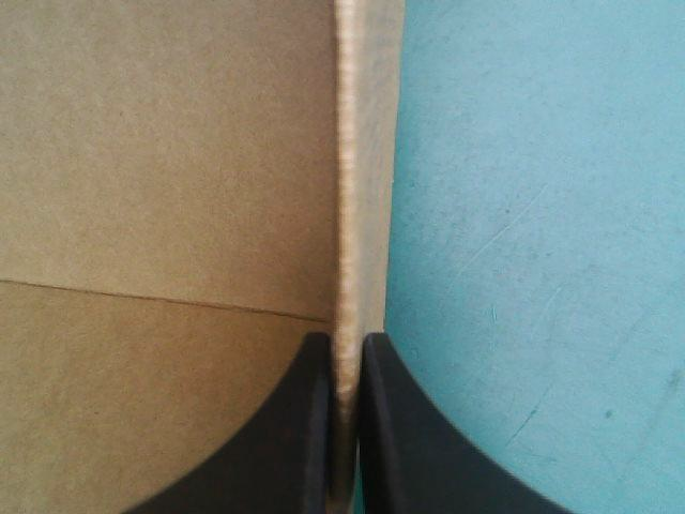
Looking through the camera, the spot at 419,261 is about 30 cm away.
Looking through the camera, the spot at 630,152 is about 29 cm away.
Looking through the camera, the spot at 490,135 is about 30 cm away.
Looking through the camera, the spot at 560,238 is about 29 cm away.
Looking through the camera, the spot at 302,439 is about 8 cm away.
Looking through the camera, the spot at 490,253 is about 29 cm away.
